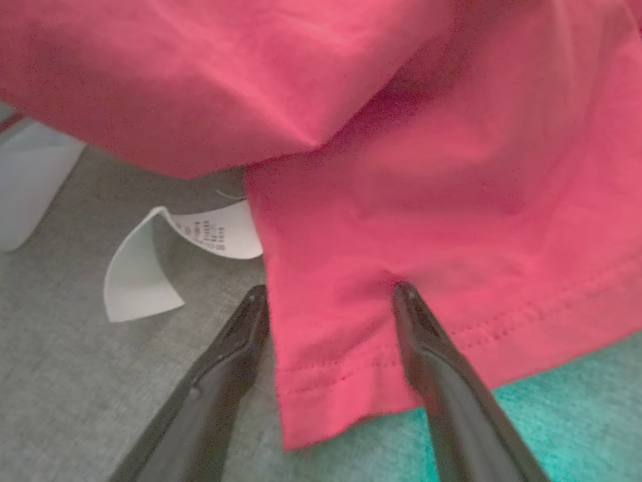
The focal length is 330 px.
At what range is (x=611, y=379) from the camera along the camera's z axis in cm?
8.4

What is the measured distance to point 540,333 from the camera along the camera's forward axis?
85 mm

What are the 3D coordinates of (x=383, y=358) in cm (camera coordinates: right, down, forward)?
(1.7, 3.2, 8.8)

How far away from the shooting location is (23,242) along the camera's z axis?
113 mm

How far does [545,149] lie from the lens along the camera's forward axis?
0.314 ft

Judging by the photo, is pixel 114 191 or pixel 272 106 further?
pixel 114 191

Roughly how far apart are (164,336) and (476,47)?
0.389 feet

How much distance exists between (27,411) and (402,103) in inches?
5.59

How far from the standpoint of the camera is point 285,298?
0.10 m

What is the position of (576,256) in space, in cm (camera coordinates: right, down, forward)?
(7.2, 0.4, 9.0)

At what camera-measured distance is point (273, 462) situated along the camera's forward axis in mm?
78

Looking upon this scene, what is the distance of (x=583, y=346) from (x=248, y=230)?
0.335ft

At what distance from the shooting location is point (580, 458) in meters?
0.07

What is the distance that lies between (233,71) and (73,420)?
10.1cm

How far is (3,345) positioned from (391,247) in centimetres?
12.3

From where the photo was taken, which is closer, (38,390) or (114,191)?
(38,390)

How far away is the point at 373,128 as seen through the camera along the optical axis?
106 mm

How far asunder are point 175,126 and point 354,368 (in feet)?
0.25

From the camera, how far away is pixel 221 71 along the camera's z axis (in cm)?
8.2

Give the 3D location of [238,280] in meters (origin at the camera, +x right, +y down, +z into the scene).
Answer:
(-0.026, 0.012, 0.102)
